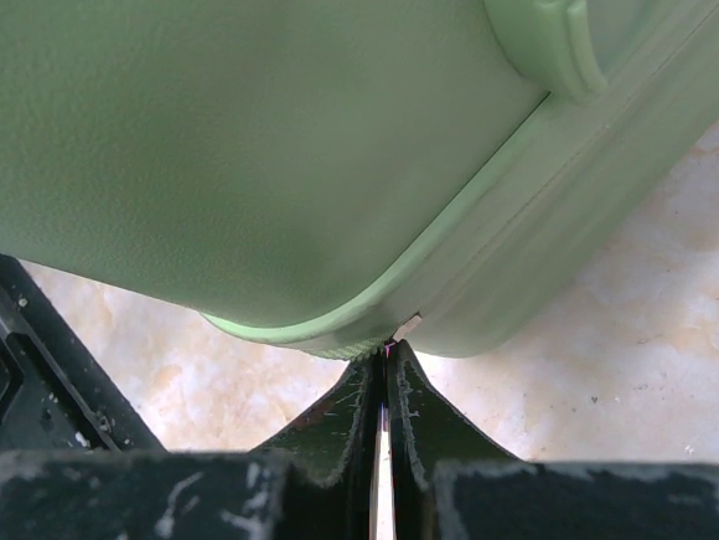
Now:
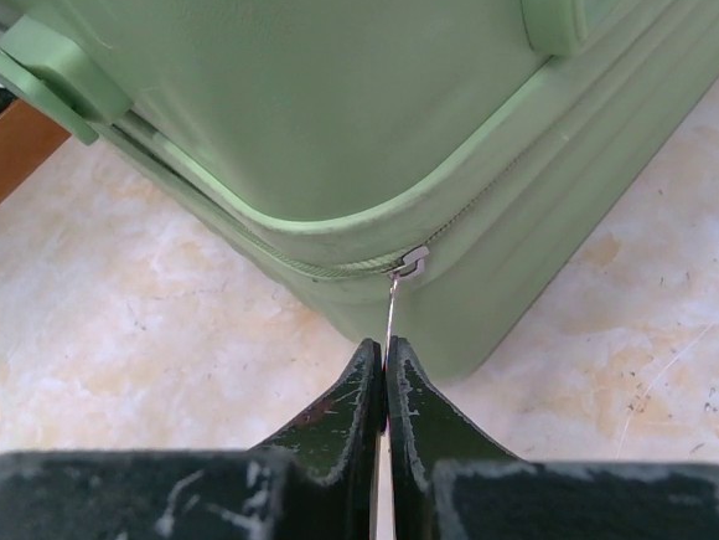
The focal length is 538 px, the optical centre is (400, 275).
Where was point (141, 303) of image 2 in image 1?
hidden
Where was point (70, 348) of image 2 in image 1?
hidden
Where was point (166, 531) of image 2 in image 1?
on the gripper
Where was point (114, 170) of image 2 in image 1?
hidden
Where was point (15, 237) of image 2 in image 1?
hidden
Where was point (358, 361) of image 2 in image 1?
on the gripper
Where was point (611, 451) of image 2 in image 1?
out of view
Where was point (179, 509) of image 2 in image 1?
on the gripper
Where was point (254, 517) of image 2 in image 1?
on the gripper
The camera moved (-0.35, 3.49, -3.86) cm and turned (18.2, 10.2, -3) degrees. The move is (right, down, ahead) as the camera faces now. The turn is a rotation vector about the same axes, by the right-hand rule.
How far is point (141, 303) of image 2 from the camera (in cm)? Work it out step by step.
Match in image 1: hidden, so can't triangulate
Depth by eye ≈ 34.6 cm
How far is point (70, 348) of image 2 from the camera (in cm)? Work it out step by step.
Match in image 1: hidden, so can't triangulate
Depth by eye ≈ 34.3 cm
